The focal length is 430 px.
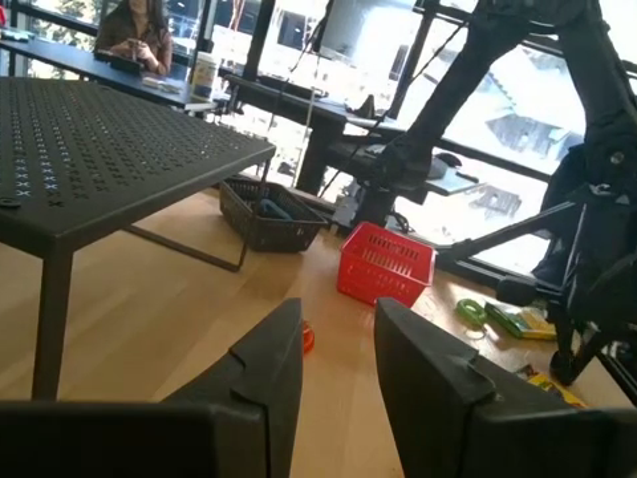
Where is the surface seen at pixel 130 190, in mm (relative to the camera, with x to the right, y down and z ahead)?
(-99, -25, 221)

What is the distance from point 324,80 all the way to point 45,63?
5.196 feet

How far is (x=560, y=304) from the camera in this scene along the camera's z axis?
0.502 metres

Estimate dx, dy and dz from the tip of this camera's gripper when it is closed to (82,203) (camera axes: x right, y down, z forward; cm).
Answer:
(-11.3, -3.6, 8.1)

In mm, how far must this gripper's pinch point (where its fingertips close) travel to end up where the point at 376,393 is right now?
302

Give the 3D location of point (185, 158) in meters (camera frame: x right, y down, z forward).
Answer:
(-0.096, -0.058, 0.306)

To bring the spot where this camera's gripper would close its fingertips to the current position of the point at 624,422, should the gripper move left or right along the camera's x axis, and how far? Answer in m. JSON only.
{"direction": "right", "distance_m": 0.021}

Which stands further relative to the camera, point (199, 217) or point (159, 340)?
point (199, 217)

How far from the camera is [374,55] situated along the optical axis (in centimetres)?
115.7

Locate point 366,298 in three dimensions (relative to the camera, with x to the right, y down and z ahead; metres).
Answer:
(0.058, 0.073, 0.531)

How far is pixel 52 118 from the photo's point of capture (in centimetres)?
29.8

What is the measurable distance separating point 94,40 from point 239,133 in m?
2.647

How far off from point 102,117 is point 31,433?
1.194 ft

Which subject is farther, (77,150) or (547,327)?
(547,327)

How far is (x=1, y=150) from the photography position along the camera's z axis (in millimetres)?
218

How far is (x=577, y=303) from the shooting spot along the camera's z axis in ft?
1.561

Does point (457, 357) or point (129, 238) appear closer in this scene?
point (457, 357)

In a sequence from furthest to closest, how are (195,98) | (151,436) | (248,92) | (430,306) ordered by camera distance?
(195,98), (248,92), (430,306), (151,436)

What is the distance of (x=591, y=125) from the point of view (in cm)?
49.4

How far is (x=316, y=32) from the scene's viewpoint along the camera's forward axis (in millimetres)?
1103

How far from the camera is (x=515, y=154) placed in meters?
2.359

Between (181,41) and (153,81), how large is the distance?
34.9 cm

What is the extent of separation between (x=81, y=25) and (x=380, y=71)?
88.01 inches

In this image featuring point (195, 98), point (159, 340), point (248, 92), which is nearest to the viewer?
point (159, 340)

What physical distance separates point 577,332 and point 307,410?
1.148 feet

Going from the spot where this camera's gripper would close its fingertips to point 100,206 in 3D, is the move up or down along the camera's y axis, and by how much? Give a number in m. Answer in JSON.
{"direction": "up", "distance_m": 0.035}

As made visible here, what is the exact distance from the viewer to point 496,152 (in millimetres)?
2370
